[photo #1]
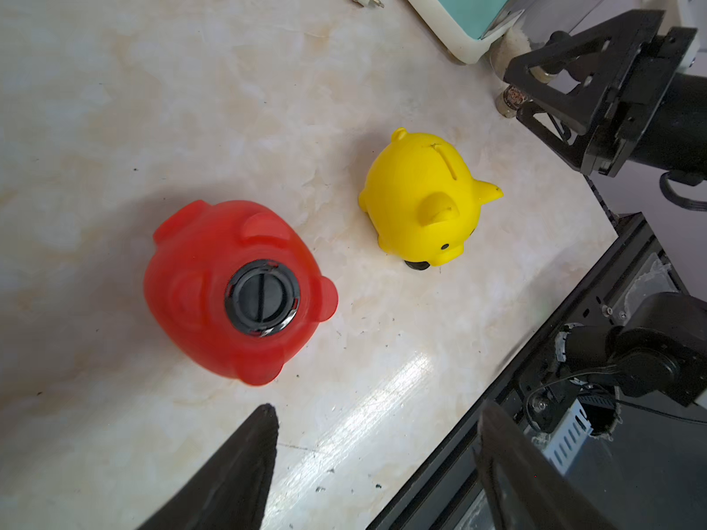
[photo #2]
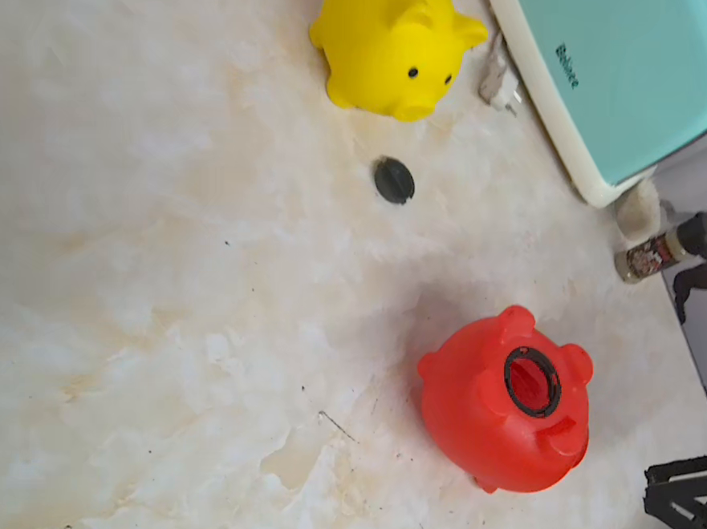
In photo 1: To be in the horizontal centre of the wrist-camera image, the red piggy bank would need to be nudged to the right.
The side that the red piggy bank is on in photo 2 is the right.
